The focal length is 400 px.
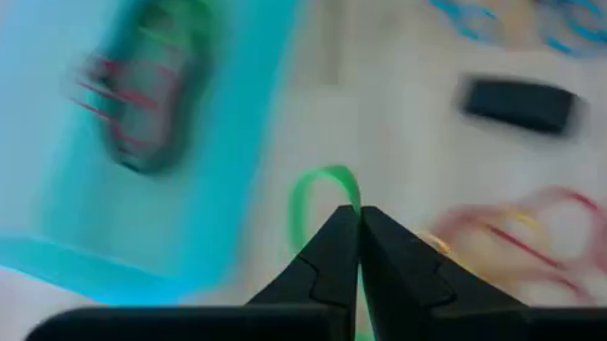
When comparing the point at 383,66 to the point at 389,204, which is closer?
the point at 389,204

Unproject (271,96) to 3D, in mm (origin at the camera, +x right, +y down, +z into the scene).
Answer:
(-21, -48, 258)

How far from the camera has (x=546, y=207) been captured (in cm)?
19.3

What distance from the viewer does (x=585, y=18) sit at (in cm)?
20.7

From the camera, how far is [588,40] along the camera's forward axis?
204 millimetres

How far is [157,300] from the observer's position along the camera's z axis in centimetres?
24.4

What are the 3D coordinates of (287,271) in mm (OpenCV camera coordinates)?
(-3, 17, 70)

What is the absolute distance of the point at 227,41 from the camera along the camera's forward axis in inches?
11.02

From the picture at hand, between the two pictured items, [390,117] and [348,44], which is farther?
[348,44]

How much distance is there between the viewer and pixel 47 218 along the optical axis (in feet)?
0.951

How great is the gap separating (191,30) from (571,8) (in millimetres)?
242

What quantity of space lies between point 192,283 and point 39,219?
134 millimetres

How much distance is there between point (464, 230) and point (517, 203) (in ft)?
0.097

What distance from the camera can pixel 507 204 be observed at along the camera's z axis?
0.199m

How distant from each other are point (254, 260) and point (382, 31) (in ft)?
0.517

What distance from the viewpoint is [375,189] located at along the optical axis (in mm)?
222

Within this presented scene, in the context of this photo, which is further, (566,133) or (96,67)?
(96,67)

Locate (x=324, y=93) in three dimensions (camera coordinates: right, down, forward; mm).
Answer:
(13, -47, 247)

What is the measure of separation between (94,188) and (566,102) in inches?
11.47

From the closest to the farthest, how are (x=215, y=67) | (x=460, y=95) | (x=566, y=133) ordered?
(x=566, y=133), (x=460, y=95), (x=215, y=67)

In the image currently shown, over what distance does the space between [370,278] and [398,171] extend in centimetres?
14.0

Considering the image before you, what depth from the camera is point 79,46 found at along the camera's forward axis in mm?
324

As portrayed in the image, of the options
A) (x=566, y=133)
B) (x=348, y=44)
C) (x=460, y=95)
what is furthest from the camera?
(x=348, y=44)
